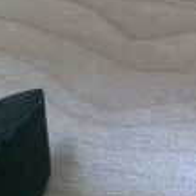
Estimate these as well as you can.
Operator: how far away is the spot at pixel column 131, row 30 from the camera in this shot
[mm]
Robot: About 122mm
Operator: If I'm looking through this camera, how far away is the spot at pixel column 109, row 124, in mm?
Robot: About 109mm
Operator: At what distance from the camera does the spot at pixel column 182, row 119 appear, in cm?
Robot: About 10.6cm
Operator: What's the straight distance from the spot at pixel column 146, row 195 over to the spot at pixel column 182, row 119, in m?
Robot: About 0.023m
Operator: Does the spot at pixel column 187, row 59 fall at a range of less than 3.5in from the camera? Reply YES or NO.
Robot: NO
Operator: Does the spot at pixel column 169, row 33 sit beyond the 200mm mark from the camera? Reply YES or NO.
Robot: NO
